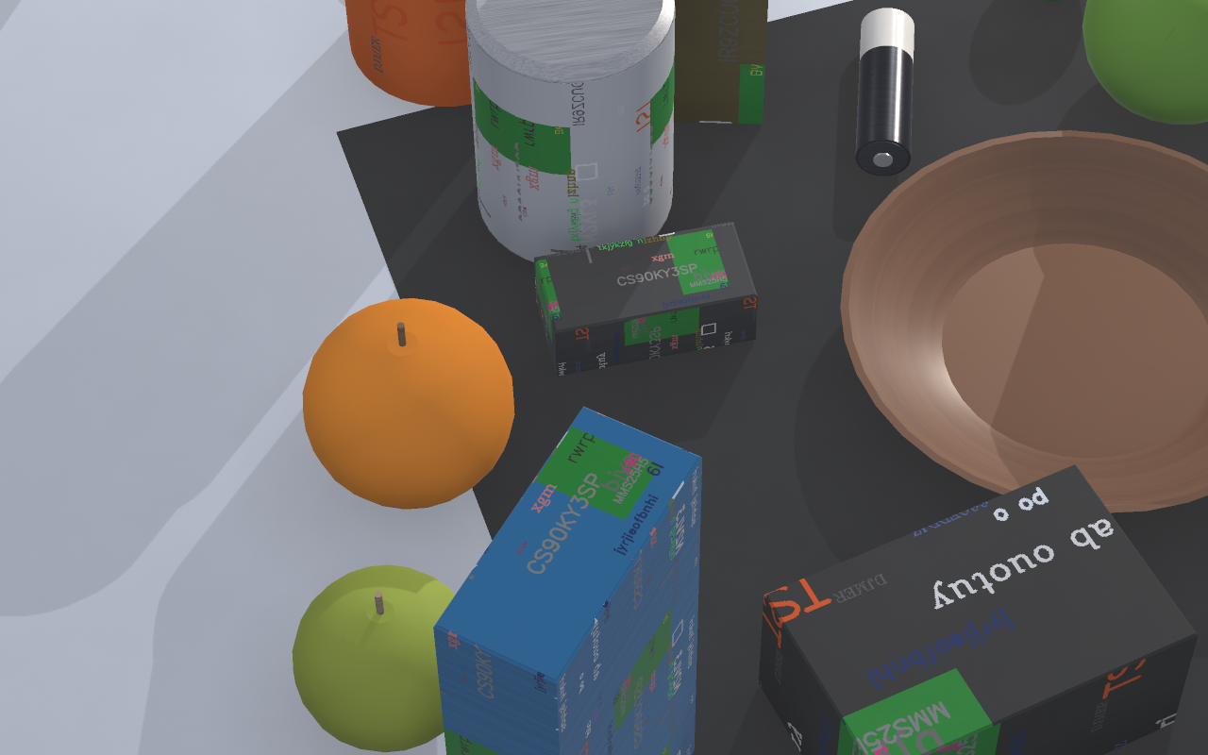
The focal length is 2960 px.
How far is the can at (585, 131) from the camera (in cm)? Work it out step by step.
Real size ≈ 7.2 cm
Edges: (474, 131), (673, 131)
Size in pixels = 673 - 474 = 199 px
Depth = focal length · real size / size in pixels = 2960 · 7.2 / 199 = 107.1 cm
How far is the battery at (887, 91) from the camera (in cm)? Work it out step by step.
Real size ≈ 2.1 cm
Edges: (858, 90), (911, 93)
Size in pixels = √((911 - 858)² + (93 - 90)²) = 53 px
Depth = focal length · real size / size in pixels = 2960 · 2.1 / 53 = 117.3 cm
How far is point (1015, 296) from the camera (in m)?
1.095
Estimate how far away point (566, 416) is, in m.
1.068
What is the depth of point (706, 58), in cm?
112.5
